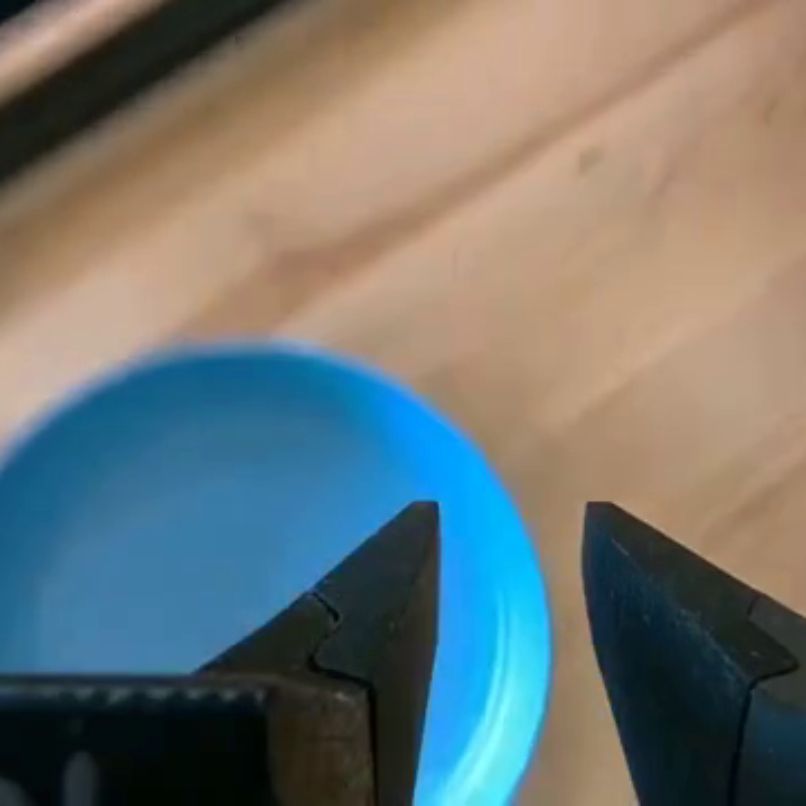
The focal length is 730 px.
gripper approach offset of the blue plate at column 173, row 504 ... 130 millimetres
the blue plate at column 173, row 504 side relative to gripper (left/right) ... left
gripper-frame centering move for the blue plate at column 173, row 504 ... left 109 millimetres, down 63 millimetres
